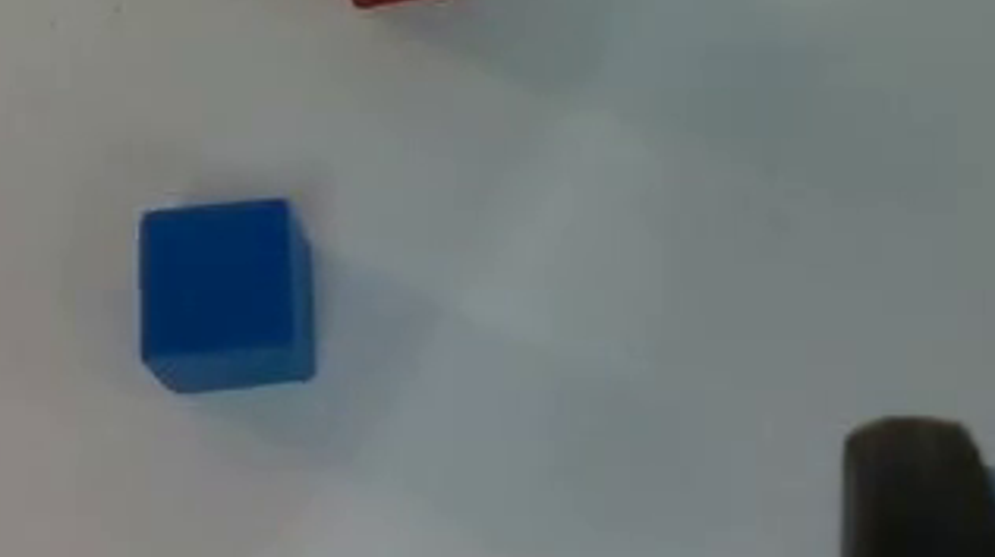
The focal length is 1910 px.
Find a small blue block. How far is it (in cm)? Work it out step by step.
Pixel: (225, 269)
Opposite edges: (222, 207), (230, 390)
Span in the image = sqrt((230 - 222)^2 + (390 - 207)^2) = 183 px
Physical span: about 3.7 cm
Distance from the camera = focal length * physical span / span in the image = 1910 * 3.7 / 183 = 38.6 cm
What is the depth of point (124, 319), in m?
0.390
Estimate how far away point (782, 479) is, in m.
0.384
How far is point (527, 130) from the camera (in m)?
0.411
